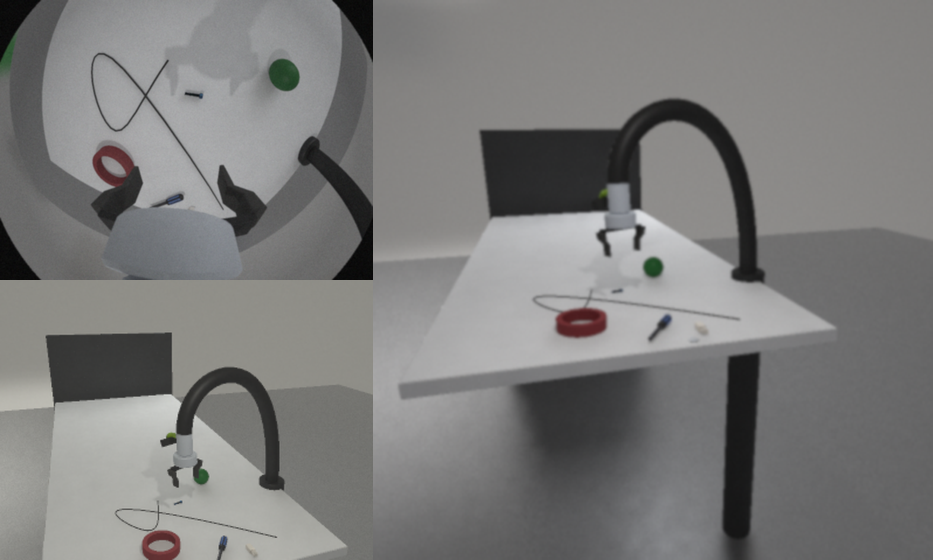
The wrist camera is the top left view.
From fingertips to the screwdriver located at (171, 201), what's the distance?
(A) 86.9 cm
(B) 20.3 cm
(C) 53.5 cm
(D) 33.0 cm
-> B
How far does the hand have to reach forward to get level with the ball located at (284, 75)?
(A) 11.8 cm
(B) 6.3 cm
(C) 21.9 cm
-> B
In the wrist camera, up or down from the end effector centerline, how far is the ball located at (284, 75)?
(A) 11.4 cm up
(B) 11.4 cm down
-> A
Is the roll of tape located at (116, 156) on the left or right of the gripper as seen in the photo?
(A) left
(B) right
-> A
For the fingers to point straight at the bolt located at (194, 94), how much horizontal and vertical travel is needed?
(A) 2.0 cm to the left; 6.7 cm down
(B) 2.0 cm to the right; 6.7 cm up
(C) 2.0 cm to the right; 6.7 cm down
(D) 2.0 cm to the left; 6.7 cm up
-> B
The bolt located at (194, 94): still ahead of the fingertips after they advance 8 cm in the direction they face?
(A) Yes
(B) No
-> A
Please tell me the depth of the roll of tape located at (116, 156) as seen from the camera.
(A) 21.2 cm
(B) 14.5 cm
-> A
